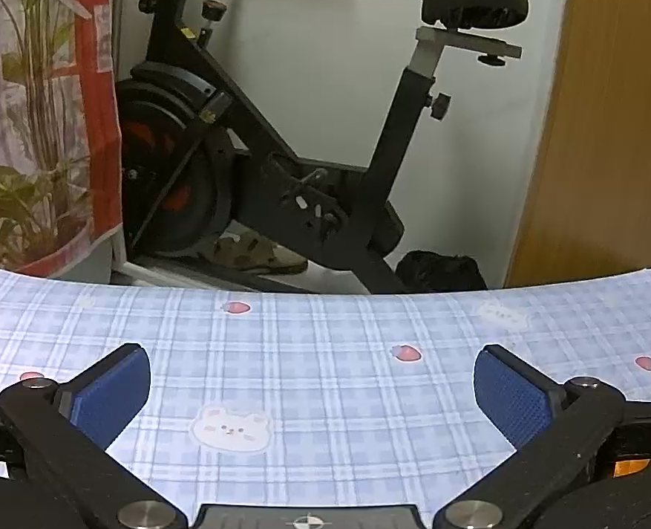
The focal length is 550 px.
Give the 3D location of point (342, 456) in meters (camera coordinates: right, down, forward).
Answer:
(0.013, 0.146, 0.404)

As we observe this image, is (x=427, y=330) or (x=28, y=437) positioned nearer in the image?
(x=28, y=437)

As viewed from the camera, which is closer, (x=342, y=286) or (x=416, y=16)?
(x=416, y=16)

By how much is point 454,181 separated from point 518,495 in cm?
132.9

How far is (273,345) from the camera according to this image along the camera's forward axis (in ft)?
1.674

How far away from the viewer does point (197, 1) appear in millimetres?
1090

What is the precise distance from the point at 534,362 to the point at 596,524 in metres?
0.483

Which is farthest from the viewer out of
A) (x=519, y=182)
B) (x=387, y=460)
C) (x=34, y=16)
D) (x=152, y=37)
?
(x=519, y=182)

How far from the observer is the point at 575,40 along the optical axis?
57.4 cm

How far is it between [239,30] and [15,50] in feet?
2.194

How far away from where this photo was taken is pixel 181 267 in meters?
1.410

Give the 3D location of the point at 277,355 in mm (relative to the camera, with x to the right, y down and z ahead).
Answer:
(-43, 83, 497)

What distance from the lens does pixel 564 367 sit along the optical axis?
0.499 m

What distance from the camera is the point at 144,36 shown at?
51.12 inches

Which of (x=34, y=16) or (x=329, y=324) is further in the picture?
(x=34, y=16)

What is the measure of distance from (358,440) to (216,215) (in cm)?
94.6

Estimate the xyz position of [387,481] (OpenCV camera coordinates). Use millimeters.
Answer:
(46, 160, 386)

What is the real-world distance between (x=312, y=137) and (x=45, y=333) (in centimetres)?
103.6

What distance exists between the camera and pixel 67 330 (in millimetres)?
496

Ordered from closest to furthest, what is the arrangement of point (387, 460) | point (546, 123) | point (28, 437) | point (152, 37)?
point (28, 437), point (387, 460), point (546, 123), point (152, 37)

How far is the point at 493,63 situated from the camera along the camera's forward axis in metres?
0.928

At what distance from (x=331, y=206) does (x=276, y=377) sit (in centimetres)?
73.1

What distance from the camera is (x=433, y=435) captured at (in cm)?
42.5
